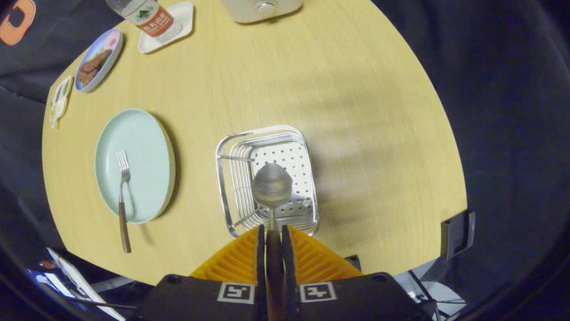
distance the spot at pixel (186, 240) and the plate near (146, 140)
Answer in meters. Straight line: 0.191 meters.
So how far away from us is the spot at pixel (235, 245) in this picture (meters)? Somewhere near 0.113 meters.
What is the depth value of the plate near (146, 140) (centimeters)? 28.2 centimeters.
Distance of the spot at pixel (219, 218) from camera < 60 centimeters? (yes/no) Yes
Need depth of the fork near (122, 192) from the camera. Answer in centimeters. Around 28.2 centimeters.
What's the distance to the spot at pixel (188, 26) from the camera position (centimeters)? 29.2 centimeters, roughly.
